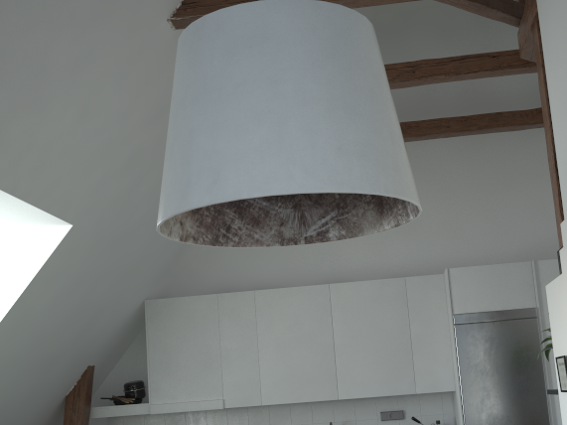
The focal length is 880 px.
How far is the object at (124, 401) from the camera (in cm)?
720.9
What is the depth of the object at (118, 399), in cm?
725.6
